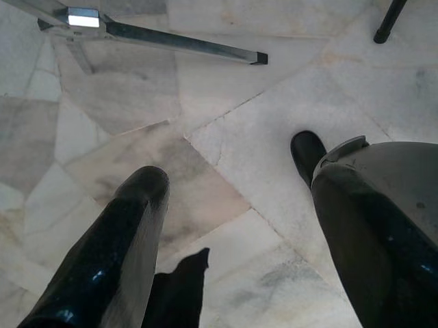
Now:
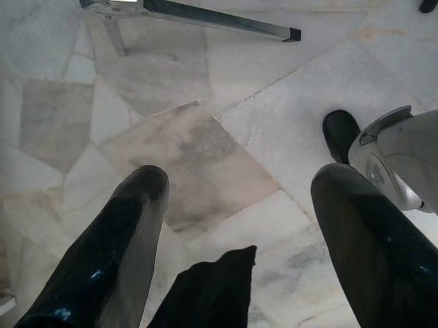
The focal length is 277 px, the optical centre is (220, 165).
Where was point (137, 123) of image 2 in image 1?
[105, 142]
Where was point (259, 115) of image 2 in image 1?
[229, 135]
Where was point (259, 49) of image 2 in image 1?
[228, 71]
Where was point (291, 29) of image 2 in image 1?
[258, 53]
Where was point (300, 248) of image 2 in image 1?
[272, 266]
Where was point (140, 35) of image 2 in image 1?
[108, 54]
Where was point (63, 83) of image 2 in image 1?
[25, 100]
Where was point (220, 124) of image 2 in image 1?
[190, 144]
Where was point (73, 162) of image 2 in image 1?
[36, 182]
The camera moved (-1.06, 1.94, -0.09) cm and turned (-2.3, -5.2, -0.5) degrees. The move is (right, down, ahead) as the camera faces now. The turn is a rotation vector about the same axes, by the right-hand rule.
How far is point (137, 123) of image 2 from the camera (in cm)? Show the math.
In image 1: (105, 142)
Lens distortion: small
With the camera's turn undone = (105, 142) rotated by (2.3, 5.2, 0.5) degrees = (133, 131)
Shift in y = 131 - 123 = 8 px, too small to triangulate
Estimated depth ≈ 70.3 cm
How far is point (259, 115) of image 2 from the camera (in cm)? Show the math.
In image 1: (229, 135)
Lens distortion: small
With the camera's turn undone = (229, 135) rotated by (2.3, 5.2, 0.5) degrees = (255, 124)
Shift in y = 124 - 115 = 9 px, too small to triangulate
Estimated depth ≈ 62.1 cm
